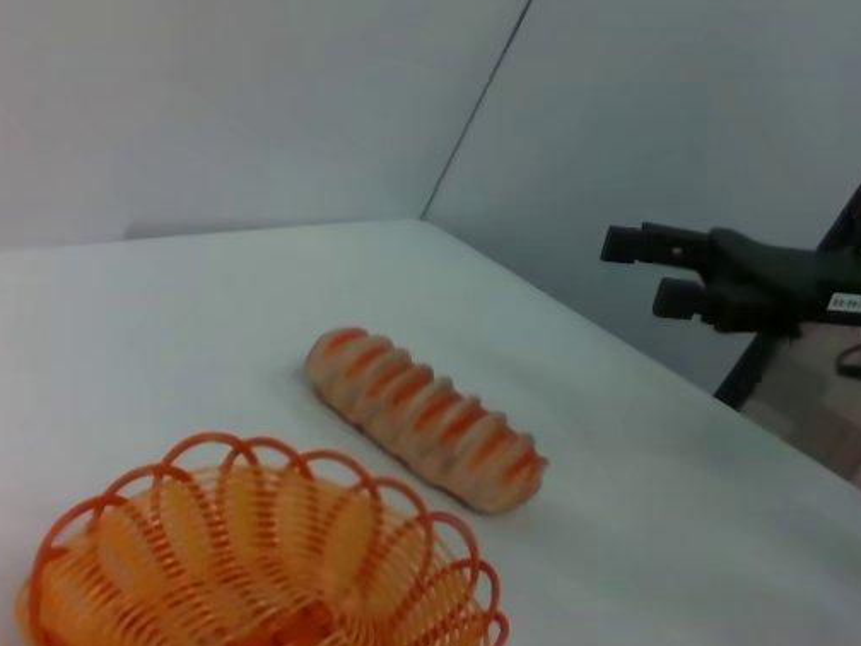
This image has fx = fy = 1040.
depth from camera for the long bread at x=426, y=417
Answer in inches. 20.8 inches.
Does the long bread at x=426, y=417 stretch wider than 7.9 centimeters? no
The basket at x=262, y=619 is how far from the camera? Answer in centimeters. Estimated at 37.0 centimeters.
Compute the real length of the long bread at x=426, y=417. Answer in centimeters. About 13.9 centimeters, I think.
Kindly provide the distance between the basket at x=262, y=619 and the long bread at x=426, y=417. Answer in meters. It's about 0.183 meters.
